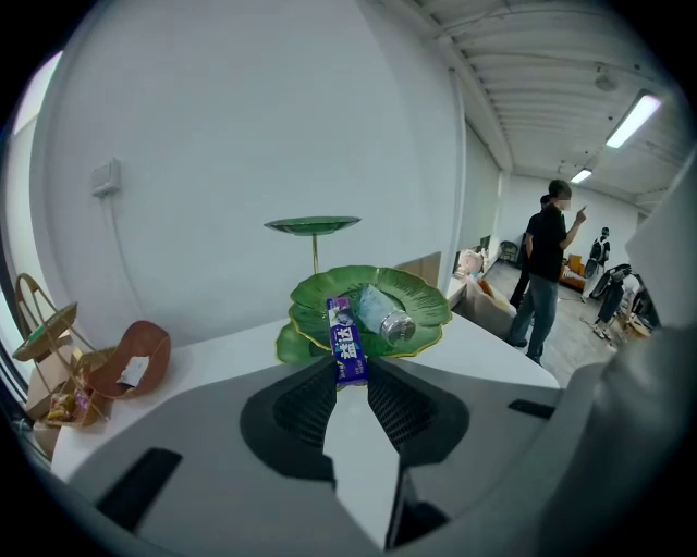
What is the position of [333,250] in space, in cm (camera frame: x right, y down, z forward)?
(-6.8, -10.1, 64.7)

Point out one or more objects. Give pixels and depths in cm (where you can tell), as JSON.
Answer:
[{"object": "small clear bottle", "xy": [383, 316]}, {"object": "green leaf dish", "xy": [427, 307], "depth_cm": 20.2}]

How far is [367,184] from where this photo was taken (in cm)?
63.8

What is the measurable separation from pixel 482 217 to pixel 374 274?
3.326 metres

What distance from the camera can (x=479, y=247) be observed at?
2.792 meters

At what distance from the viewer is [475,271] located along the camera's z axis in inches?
90.69

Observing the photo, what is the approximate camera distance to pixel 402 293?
248 mm

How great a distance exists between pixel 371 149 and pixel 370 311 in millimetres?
716

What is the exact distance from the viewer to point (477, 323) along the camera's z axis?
174.4 cm

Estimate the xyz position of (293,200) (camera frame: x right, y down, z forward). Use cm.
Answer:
(-18.6, -24.4, 48.9)

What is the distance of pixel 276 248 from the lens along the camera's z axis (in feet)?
1.663

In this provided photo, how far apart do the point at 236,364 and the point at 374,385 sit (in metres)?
0.359

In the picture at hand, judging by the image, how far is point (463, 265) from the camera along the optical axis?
7.748 ft

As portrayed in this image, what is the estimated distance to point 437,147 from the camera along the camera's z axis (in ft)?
2.793

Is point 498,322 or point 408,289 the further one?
point 498,322

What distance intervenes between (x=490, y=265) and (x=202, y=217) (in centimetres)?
487.7

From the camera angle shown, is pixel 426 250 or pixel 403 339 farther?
pixel 426 250

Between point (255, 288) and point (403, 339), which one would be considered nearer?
point (403, 339)
